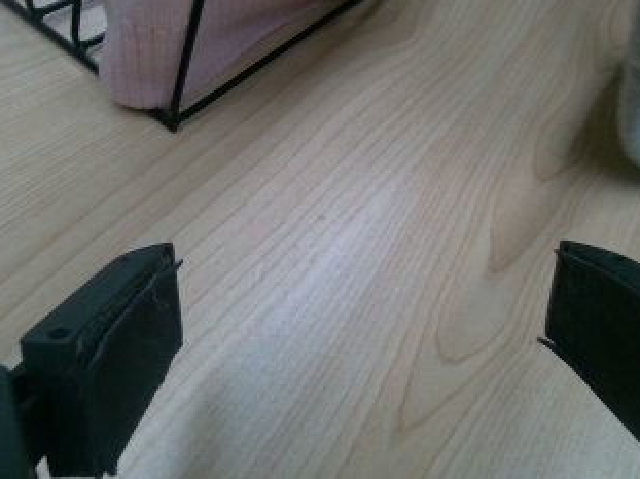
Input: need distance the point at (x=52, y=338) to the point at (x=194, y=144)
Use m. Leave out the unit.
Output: 0.132
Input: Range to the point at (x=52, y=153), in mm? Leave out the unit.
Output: 171
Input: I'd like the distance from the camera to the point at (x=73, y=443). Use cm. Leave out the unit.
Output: 6.4
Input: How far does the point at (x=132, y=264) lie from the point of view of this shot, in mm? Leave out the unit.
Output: 84
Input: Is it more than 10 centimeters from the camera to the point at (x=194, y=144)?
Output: Yes.
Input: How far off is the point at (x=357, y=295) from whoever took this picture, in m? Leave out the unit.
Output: 0.158
